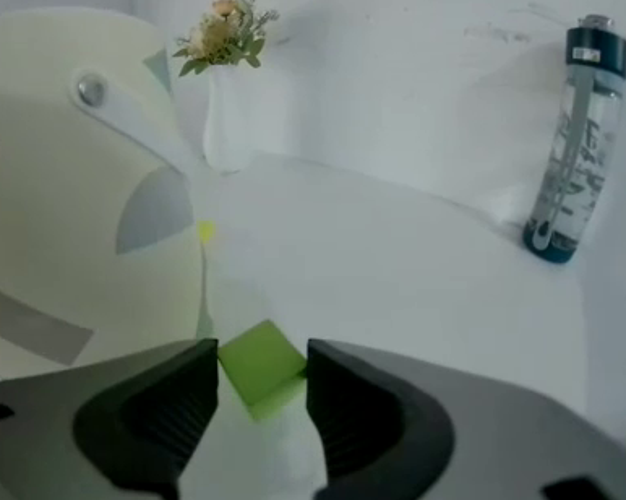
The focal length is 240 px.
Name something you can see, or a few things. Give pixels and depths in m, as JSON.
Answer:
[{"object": "green block", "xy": [261, 366], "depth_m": 0.102}]

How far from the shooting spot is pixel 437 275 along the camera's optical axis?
0.765 ft

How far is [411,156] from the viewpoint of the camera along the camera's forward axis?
0.36m

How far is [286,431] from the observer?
0.436ft

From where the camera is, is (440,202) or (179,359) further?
(440,202)

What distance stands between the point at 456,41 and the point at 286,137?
370 mm

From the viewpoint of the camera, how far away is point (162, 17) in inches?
23.06

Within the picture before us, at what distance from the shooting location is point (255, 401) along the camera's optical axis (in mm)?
92

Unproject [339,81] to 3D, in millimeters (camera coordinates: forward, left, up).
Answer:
(371, -57, 286)

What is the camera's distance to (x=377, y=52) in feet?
1.01

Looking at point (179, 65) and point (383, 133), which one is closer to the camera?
point (383, 133)

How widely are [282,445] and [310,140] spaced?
0.48 meters

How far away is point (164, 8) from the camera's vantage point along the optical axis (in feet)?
1.82

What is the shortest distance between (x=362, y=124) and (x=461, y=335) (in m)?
0.35

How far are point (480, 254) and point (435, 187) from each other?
0.466 ft

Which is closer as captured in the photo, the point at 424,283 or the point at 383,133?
the point at 424,283

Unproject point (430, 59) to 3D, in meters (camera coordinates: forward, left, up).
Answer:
(0.272, -0.175, 0.251)

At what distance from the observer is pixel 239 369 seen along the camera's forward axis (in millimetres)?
100
